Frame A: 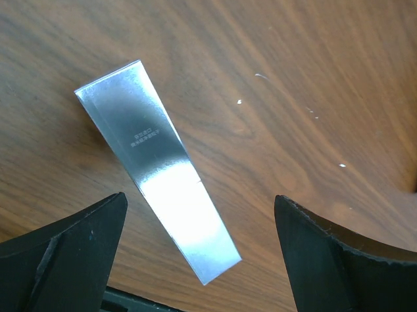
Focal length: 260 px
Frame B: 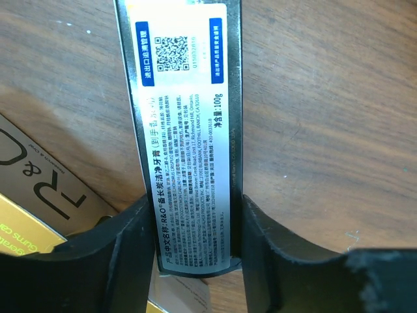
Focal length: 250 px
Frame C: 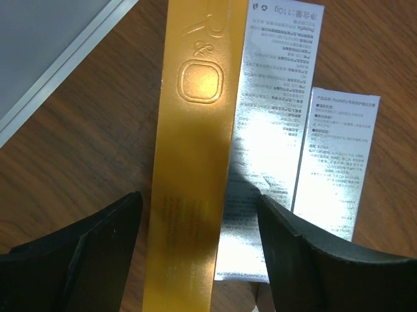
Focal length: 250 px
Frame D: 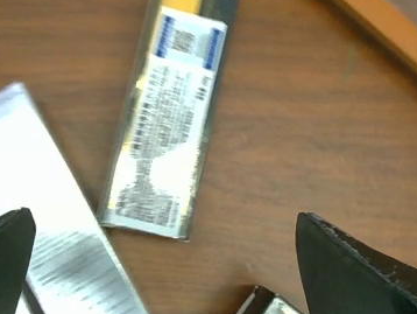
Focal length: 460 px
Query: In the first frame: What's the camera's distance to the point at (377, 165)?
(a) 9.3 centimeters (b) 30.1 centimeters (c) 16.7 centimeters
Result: b
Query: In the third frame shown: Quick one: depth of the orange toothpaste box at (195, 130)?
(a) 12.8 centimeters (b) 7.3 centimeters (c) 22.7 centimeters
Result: a
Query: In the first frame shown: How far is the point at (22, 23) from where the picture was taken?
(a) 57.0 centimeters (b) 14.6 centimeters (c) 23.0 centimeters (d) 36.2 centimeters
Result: b
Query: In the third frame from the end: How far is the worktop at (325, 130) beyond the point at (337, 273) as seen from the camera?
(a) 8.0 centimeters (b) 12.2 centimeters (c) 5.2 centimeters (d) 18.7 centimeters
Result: b
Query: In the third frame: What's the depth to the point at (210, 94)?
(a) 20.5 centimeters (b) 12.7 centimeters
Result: b
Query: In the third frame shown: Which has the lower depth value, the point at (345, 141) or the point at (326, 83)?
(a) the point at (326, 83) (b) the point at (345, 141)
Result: b
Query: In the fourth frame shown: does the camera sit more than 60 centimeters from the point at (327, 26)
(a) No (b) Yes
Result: a
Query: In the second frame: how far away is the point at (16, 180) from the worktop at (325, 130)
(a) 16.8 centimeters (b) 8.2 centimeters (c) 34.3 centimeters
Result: a
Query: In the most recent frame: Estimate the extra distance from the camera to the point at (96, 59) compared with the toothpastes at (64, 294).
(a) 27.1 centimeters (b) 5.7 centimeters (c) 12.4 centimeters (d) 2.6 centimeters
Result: b
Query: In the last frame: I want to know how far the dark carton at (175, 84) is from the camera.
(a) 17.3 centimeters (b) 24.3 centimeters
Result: b
